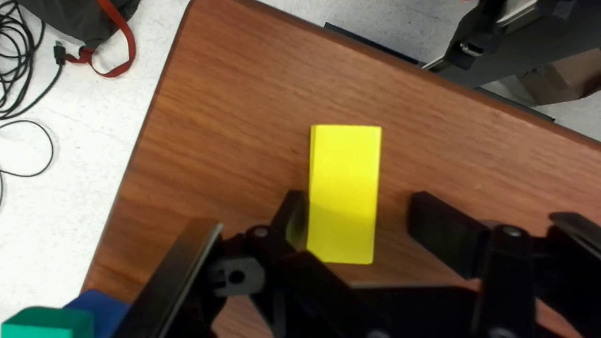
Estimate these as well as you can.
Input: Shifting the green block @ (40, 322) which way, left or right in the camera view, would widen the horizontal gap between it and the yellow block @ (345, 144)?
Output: left
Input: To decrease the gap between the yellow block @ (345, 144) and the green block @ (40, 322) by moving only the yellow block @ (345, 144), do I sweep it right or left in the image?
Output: left
